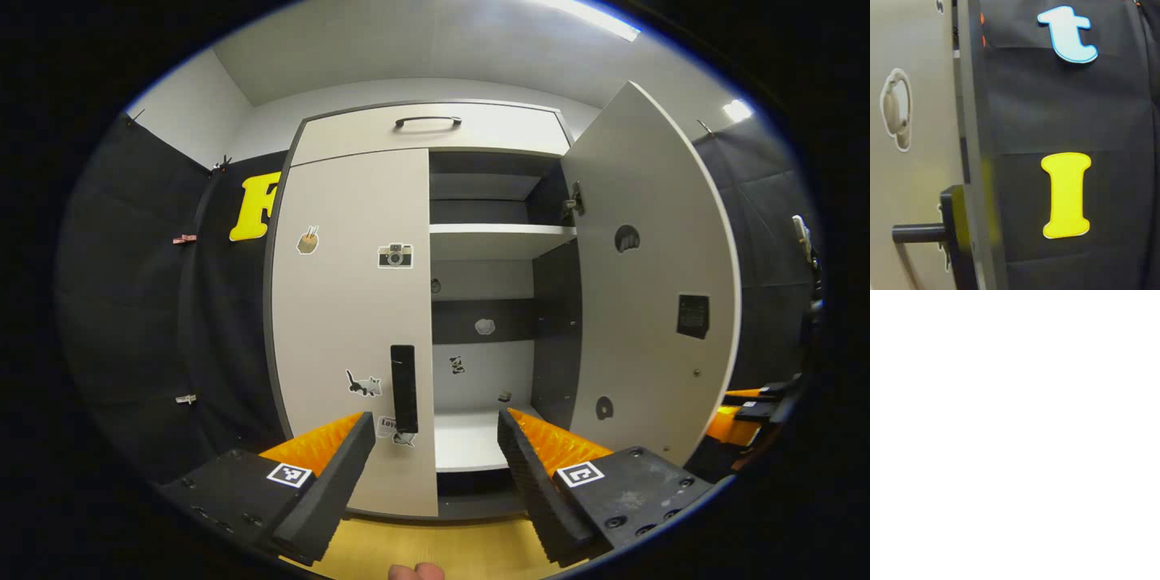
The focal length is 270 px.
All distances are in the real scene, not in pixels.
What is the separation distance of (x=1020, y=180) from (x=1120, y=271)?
195 mm

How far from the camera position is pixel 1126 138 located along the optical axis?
29.6 centimetres

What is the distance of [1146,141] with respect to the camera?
298 millimetres

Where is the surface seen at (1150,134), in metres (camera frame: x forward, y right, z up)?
(0.300, 0.167, 0.020)

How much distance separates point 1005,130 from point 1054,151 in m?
0.057

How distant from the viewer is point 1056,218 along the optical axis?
0.282m

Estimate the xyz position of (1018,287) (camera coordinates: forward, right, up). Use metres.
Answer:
(0.274, 0.005, -0.192)

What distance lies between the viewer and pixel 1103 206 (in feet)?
0.948

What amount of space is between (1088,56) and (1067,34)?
40 mm

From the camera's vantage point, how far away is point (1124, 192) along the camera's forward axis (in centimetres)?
29.3

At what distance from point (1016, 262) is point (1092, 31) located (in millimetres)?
332

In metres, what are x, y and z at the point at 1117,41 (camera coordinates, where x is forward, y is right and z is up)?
(0.304, 0.133, 0.156)

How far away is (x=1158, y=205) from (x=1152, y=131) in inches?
4.07

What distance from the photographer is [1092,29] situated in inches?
11.84

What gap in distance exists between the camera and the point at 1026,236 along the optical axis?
27.8 centimetres

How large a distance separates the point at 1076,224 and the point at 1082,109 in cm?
14.7

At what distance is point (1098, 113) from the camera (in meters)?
0.293

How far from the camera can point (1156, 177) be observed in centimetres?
29.1
